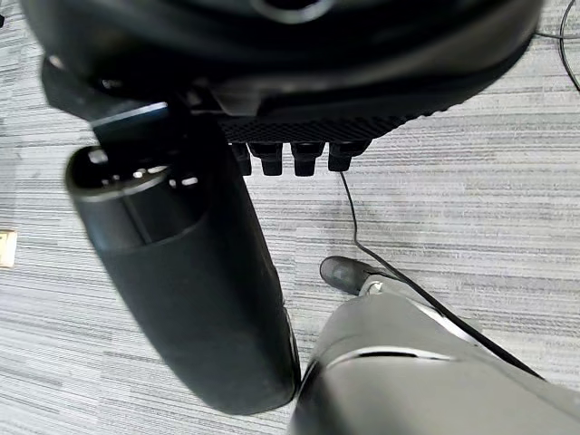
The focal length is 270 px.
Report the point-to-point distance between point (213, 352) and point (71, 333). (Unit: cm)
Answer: around 92.0 centimeters
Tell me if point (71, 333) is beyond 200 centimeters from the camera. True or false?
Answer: false
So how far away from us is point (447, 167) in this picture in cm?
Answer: around 58.2 centimeters
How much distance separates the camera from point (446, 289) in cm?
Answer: around 56.2 centimeters
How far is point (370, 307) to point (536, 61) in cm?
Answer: around 73.6 centimeters
